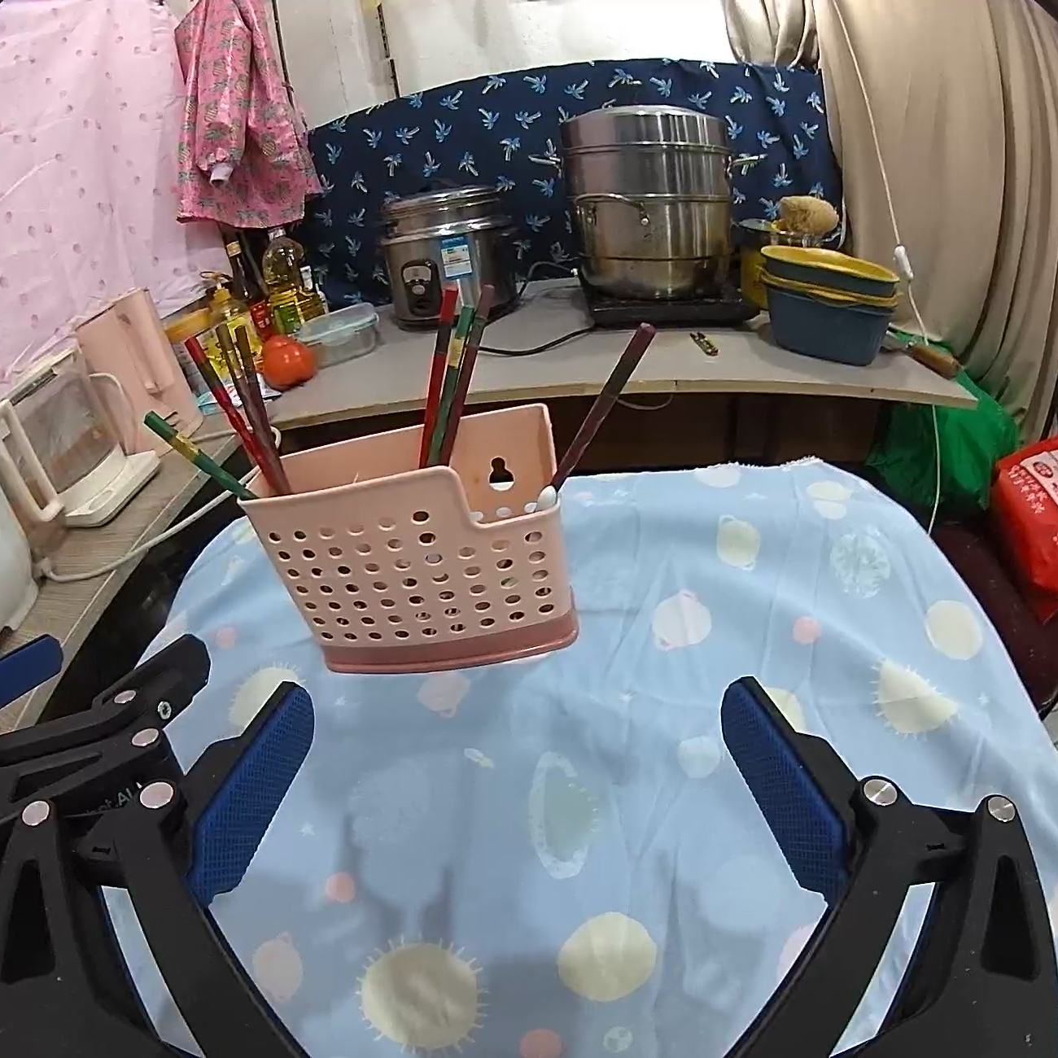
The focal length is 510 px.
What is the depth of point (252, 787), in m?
0.075
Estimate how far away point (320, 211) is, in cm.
94.8
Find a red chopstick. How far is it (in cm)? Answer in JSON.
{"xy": [453, 291], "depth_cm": 24.9}
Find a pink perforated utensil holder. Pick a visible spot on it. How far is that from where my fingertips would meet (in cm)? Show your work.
Where the fingertips would meet: at (522, 686), depth ≈ 12.9 cm
Pink perforated utensil holder: at (381, 548), depth ≈ 27.5 cm
Ahead = object depth - fingertip depth = 27.5 - 12.9 = 14.6 cm
Right of the fingertips ≈ -7.7 cm
Down from the fingertips ≈ -3.6 cm
Total distance = sqrt(ahead^2 + right^2 + down^2) = sqrt(14.6^2 + (-7.7)^2 + (-3.6)^2) = 16.9 cm
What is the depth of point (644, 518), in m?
0.376
